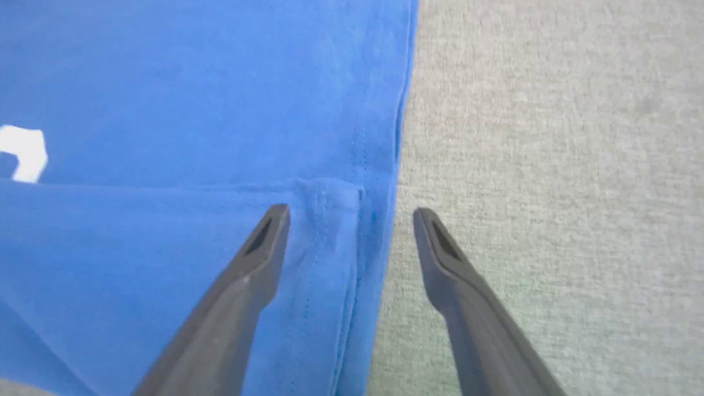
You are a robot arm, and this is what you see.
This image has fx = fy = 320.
camera range to the spot at [465, 233] (m):
0.119
camera range to the spot at [230, 228] (m):
0.122
camera range to the spot at [55, 158] (m):
0.152
camera range to the spot at [464, 363] (m):
0.071
camera range to the spot at [45, 165] (m):
0.151
